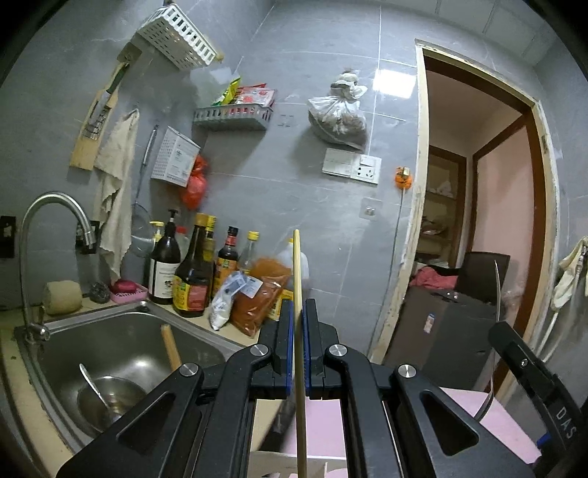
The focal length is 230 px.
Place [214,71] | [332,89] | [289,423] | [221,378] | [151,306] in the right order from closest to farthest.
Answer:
[221,378]
[289,423]
[151,306]
[332,89]
[214,71]

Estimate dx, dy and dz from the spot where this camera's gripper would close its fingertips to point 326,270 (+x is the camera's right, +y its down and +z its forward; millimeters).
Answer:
(92, 30, 521)

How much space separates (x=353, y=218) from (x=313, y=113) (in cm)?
32.8

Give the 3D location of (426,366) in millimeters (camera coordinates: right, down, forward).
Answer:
(669, 603, 892)

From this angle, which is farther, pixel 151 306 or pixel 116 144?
pixel 151 306

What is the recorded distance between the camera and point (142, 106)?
0.417 meters

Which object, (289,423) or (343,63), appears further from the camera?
(343,63)

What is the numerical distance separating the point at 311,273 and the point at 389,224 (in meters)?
0.273

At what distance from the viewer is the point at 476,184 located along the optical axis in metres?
1.409

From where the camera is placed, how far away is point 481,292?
3.284 feet

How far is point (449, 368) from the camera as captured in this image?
0.865m

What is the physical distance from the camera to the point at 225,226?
719mm

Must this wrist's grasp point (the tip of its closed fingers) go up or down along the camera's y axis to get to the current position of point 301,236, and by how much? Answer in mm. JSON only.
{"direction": "up", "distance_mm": 68}

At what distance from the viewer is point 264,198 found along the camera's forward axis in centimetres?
69.0

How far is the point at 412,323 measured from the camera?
117.5 cm

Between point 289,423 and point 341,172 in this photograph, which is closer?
point 289,423

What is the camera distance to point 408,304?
1312 mm

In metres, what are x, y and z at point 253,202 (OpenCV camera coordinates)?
(-0.133, -0.145, 0.698)

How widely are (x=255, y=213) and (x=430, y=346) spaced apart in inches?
40.22

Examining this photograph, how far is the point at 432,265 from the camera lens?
1.618 meters

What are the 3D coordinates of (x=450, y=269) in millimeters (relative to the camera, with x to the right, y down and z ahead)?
(1258, 171, 1508)

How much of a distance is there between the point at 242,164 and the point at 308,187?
0.242 m

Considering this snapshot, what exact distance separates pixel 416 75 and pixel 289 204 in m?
0.716

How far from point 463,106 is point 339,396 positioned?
212.4 cm

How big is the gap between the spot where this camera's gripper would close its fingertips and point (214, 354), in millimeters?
391

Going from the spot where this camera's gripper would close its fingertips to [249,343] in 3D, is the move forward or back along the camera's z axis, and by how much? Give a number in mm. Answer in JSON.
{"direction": "forward", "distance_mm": 349}

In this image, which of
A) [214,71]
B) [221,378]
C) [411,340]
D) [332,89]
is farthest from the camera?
[411,340]
